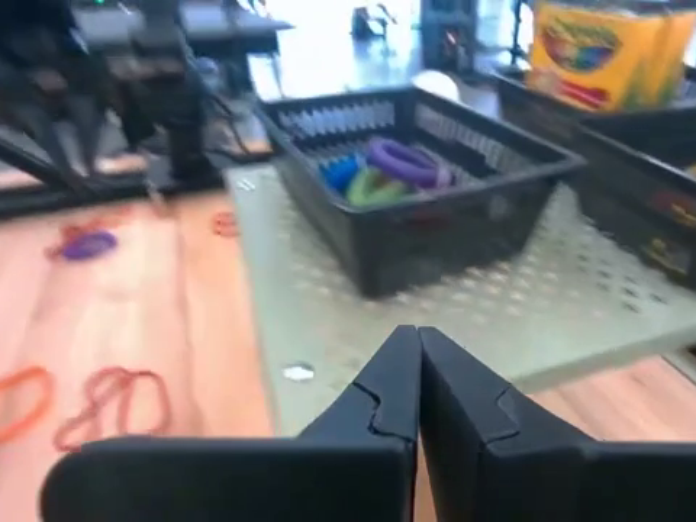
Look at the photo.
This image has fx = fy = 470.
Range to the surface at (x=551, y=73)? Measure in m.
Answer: 0.298
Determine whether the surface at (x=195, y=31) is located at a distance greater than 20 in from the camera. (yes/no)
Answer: Yes
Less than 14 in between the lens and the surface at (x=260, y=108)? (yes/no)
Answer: Yes
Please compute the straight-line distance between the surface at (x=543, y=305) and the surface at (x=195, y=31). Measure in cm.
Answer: 103.2
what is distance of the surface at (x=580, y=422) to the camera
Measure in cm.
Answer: 32.0
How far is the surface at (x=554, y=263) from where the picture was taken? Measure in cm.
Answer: 22.4
